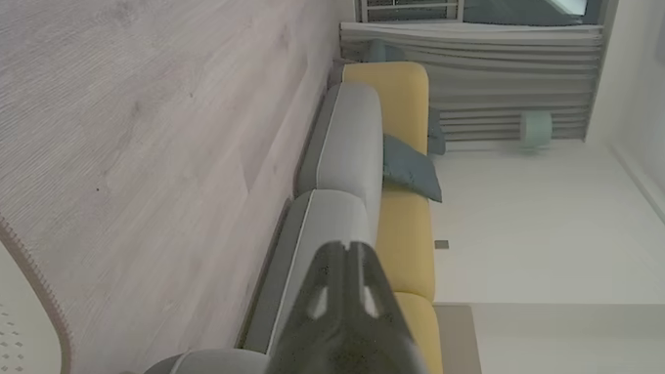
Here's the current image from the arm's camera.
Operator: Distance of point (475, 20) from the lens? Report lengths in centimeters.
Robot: 449.0
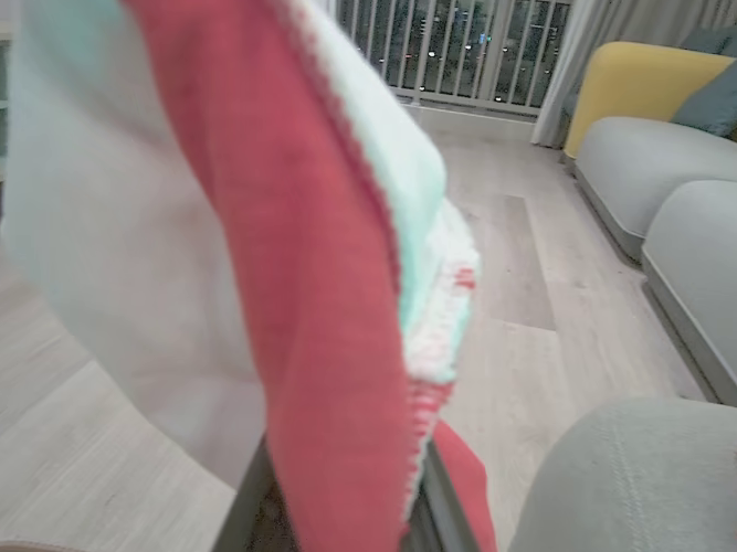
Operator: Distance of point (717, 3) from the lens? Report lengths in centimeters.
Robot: 347.7
